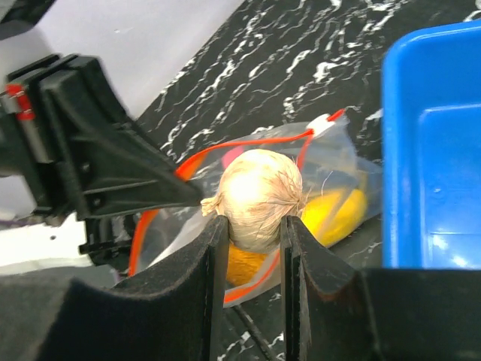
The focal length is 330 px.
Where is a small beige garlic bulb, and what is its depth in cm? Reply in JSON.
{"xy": [258, 197], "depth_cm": 13.5}
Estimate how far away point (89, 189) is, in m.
0.216
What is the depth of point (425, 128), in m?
0.445
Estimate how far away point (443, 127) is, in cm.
43.6
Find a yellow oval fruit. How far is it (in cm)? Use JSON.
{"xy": [338, 227], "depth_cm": 38.4}
